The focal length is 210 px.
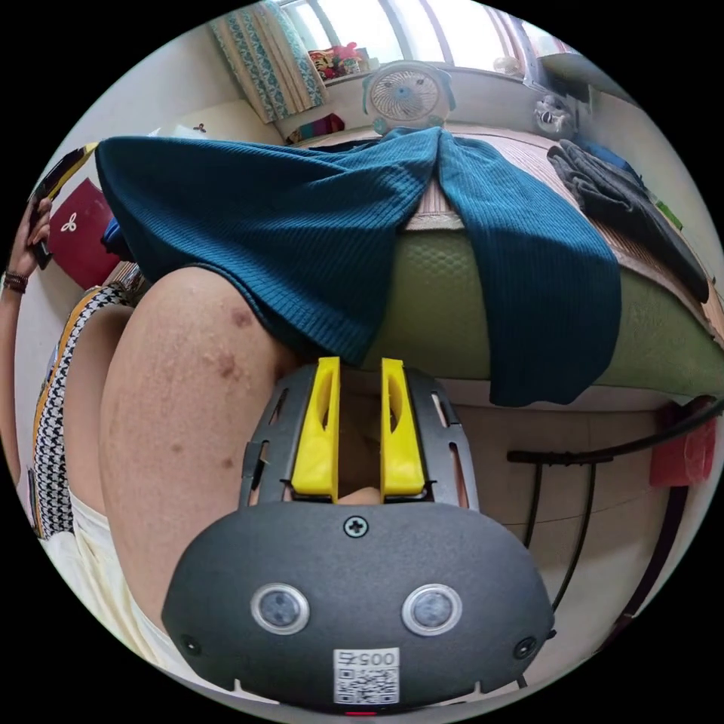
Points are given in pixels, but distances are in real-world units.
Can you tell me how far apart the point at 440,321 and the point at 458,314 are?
0.67 inches

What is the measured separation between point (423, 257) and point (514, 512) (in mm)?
566

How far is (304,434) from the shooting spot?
0.245ft

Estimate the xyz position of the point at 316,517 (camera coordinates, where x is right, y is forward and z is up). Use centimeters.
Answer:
(-1.2, 4.6, -3.9)

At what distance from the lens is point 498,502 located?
0.376m

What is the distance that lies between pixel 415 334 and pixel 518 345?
0.092 meters

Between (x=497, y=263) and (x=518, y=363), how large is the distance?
0.296ft

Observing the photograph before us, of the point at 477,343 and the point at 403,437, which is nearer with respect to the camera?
the point at 403,437

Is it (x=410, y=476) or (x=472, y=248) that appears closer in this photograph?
(x=410, y=476)

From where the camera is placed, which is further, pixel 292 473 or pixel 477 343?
pixel 477 343

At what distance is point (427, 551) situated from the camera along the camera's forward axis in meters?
0.039

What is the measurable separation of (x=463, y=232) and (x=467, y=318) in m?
0.070

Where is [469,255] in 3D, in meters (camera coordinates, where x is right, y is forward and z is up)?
(0.080, 0.138, 0.084)

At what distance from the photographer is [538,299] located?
0.414ft

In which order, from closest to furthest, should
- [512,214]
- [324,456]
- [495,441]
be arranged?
[324,456] < [512,214] < [495,441]

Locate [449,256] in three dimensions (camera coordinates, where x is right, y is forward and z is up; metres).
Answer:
(0.066, 0.143, 0.084)

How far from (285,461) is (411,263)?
6.18 inches

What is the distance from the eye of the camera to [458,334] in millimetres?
175

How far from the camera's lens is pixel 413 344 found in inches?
7.73

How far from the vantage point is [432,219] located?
14.6 cm

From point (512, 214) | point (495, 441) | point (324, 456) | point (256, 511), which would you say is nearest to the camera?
point (256, 511)

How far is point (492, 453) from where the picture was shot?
428 mm

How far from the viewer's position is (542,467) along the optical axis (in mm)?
373
